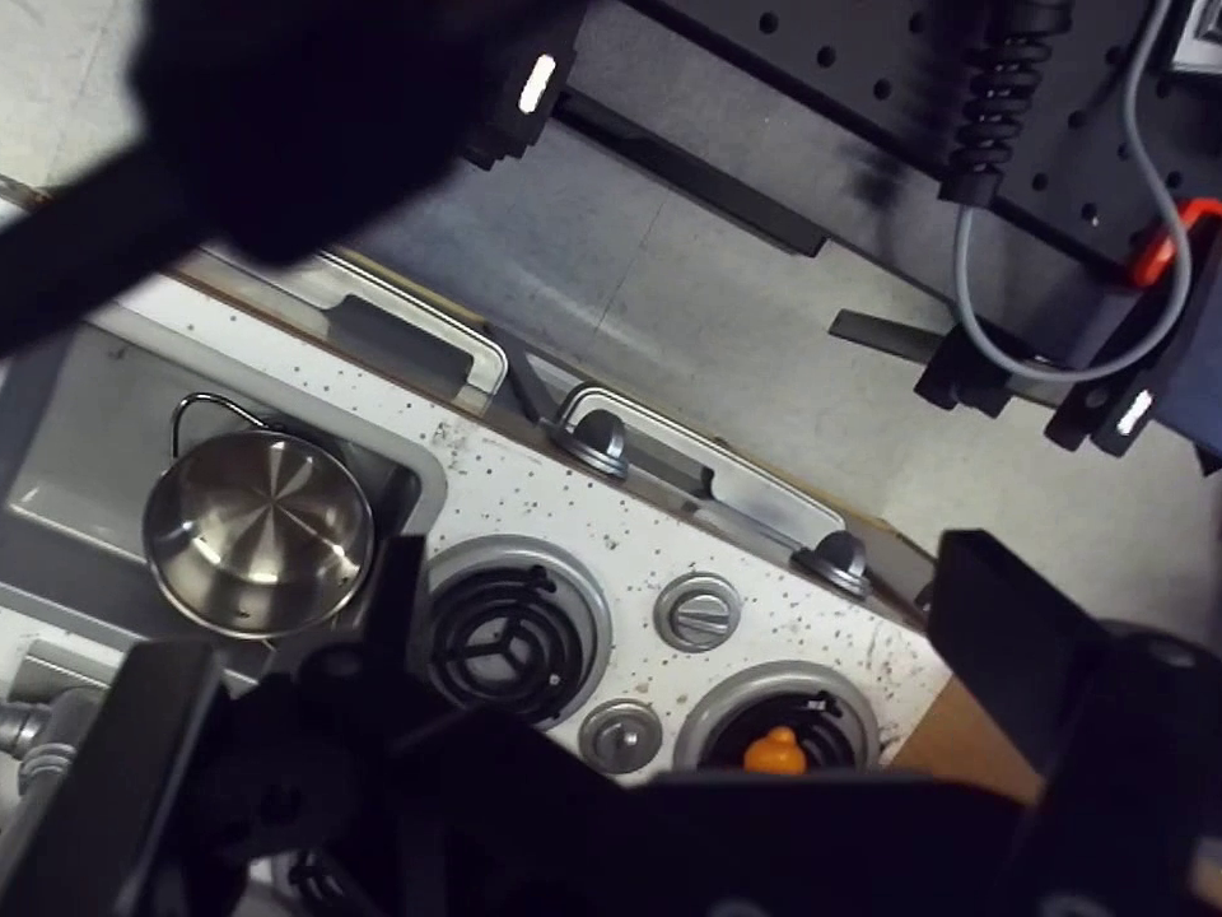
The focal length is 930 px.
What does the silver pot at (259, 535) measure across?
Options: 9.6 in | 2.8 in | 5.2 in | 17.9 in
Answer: 5.2 in
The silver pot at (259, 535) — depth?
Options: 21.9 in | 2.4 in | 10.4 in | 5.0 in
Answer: 21.9 in
